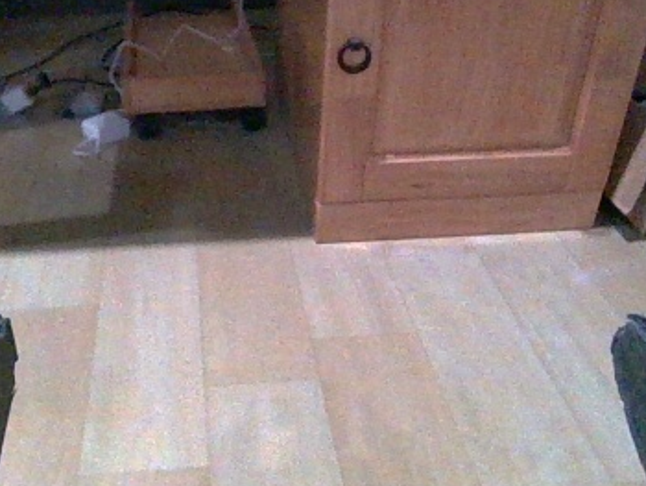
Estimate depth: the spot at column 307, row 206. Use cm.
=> 111.8 cm
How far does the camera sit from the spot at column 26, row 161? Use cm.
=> 119.3 cm
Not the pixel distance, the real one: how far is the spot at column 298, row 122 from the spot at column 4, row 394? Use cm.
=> 106.9 cm
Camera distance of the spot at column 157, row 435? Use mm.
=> 768 mm
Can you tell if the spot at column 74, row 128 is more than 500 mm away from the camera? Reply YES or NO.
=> YES
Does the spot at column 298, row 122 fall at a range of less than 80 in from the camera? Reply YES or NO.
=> YES
